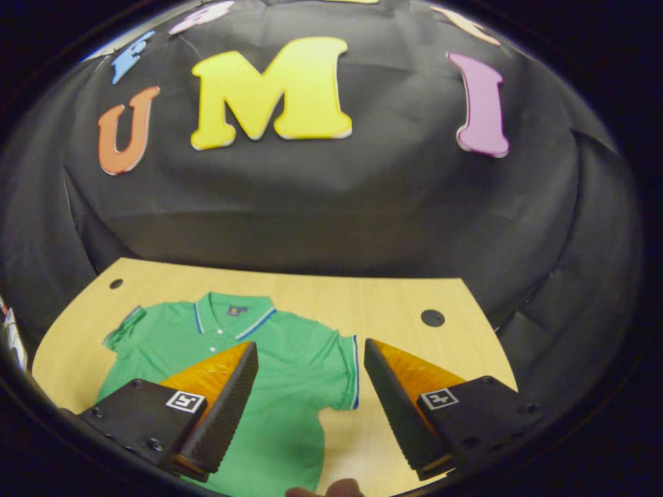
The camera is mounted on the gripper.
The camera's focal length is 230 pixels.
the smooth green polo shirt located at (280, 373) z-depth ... 27.7 cm
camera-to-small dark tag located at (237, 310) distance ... 40.8 cm
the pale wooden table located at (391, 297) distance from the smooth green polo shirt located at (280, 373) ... 29.3 cm
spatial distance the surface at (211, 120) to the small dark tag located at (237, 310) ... 47.4 cm
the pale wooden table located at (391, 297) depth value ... 46.5 cm
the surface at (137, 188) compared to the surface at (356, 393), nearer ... the surface at (356, 393)
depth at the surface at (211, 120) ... 35.2 cm
